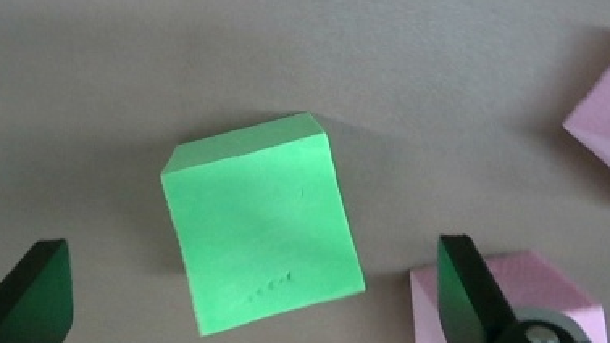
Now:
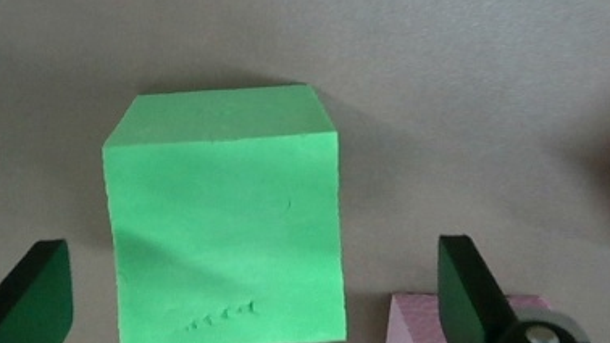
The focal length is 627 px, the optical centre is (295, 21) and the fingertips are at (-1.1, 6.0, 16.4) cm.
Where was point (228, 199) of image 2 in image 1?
[256, 197]
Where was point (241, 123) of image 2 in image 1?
[257, 142]
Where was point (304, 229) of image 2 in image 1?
[317, 210]
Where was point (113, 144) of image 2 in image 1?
[167, 171]
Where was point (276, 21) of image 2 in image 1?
[273, 68]
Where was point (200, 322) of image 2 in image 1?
[254, 296]
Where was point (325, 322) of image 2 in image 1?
[346, 279]
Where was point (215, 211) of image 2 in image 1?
[249, 208]
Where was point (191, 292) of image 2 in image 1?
[243, 273]
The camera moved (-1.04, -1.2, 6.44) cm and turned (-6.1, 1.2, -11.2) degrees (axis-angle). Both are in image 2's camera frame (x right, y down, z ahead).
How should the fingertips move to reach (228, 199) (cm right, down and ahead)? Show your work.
Same point in image 1: (256, 197)
Lens distortion: small
With the camera's turn undone = (256, 197) rotated by (6.1, -1.2, 11.2) degrees = (218, 116)
Disparity in y = 116 - 199 = -83 px
Pixels from centre = 116 - 21 = 95 px
Depth = (focal length * move down - pixels from centre * move ahead) / disparity = (627 * (-1.2) - 95 * 6.44) / (-83) = (-752.4 - 611.8) / (-83) = -1364.2 / (-83) = 16.4 cm
Right of the camera = (x - centre x) * depth / focal length = (228 - 295) * 16.4 / 627 = -1.8 cm
Down from the camera = (y - centre y) * depth / focal length = (199 - 21) * 16.4 / 627 = 4.7 cm
From the fingertips = (right, down, depth) - fingertips = (-1.8, 4.7, 16.4) - (-1.1, 6.0, 16.4) = (-0.7, -1.3, 0.0) cm
Between the fingers? maybe
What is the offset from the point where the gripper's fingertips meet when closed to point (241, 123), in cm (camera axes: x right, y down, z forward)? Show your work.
Same point in image 1: (257, 142)
Lens distortion: small
With the camera's turn undone = (257, 142) rotated by (6.1, -1.2, 11.2) degrees = (228, 64)
Disparity in y = 64 - 123 = -59 px
Pixels from centre = 64 - 21 = 43 px
Depth = (focal length * move down - pixels from centre * move ahead) / disparity = (627 * (-1.2) - 43 * 6.44) / (-59) = (-752.4 - 276.92) / (-59) = -1029.32 / (-59) = 17.4 cm
Right of the camera = (x - centre x) * depth / focal length = (241 - 295) * 17.4 / 627 = -1.5 cm
Down from the camera = (y - centre y) * depth / focal length = (123 - 21) * 17.4 / 627 = 2.8 cm
From the fingertips = (right, down, depth) - fingertips = (-1.5, 2.8, 17.4) - (-1.1, 6.0, 16.4) = (-0.4, -3.2, 1.0) cm
Between the fingers? no
